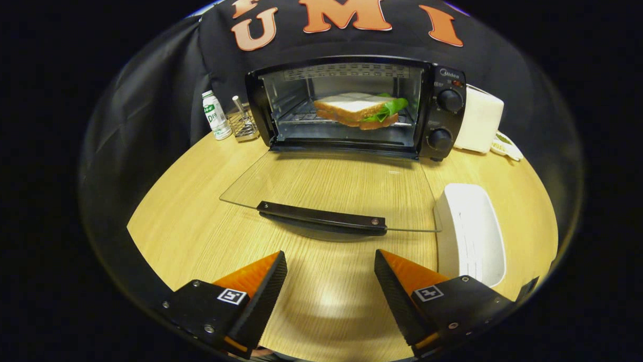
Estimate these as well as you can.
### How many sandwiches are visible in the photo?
There is one sandwich visible.

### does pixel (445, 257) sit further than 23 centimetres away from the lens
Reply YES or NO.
NO

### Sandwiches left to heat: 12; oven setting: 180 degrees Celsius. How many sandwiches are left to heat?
There are 12 sandwiches left to heat.

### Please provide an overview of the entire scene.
A wooden table holds a black toaster oven with its glass door lowered and a sandwich with green leaves inside. A white container stands to the right, a white bottle with green markings stands to the left, and a dark cloth with orange letters hangs behind. Two gripper fingers with black and orange parts extend into view from the bottom.

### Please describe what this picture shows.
The picture shows a gripper facing a black toaster oven with its glass door open and a sandwich inside, set on a wooden table.

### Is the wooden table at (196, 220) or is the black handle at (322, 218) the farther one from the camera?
The wooden table

